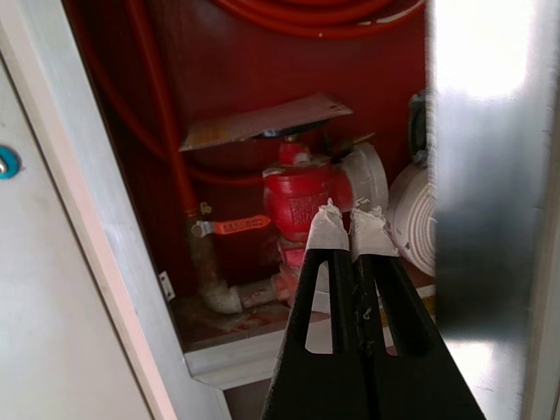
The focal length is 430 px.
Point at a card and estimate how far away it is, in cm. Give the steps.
Position in the image: (263, 121)
Endpoints: (185, 138), (341, 103)
Size in pixels = √((341 - 185)² + (138 - 103)²) = 160 px
Physical size ≈ 19.7 cm
Depth = focal length × physical size / size in pixels = 430 × 19.7 / 160 = 52.9 cm
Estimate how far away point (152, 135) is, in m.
0.552
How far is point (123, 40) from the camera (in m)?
0.506
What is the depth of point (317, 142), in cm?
62.1
